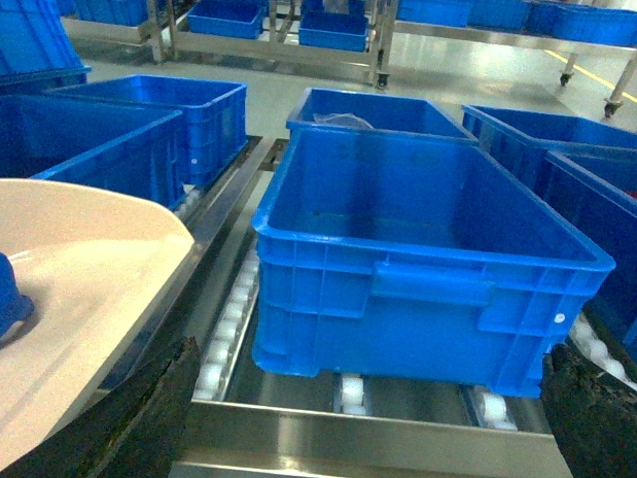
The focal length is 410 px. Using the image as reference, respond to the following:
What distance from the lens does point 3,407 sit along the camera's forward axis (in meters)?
0.20

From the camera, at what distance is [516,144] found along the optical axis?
2.685ft

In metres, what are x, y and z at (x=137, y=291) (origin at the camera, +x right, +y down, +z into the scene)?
(-0.114, 0.033, 0.260)

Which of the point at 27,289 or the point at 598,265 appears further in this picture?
the point at 598,265

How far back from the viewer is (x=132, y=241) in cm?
30.7

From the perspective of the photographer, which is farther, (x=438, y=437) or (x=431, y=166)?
(x=431, y=166)

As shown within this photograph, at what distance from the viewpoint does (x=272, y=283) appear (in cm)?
37.3

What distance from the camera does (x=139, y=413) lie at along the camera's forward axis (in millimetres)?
76

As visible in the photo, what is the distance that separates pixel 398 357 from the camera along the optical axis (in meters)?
0.41

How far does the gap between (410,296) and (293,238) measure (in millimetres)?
111

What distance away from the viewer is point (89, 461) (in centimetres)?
6.5

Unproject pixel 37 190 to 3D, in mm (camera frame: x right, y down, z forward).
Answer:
(-197, -34, 290)

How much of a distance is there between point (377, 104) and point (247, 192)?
0.49 meters

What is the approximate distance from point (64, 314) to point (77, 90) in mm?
813

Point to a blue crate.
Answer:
[419, 247]

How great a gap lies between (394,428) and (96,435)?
1.116ft

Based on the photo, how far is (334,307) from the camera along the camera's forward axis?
37.9cm

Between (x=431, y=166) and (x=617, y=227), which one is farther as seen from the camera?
(x=431, y=166)
